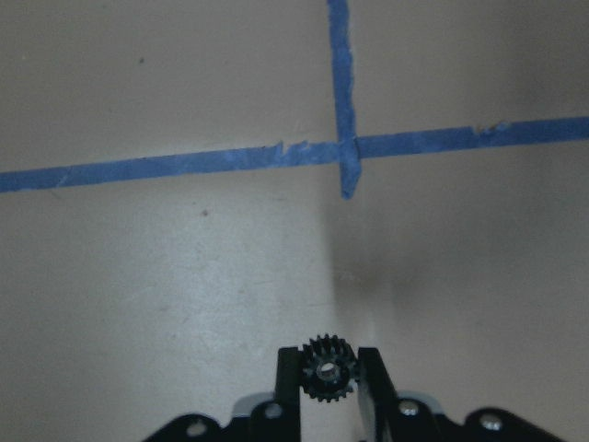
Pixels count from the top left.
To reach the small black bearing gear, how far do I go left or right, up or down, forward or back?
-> Right 0.0cm, then up 0.6cm, then back 0.4cm.
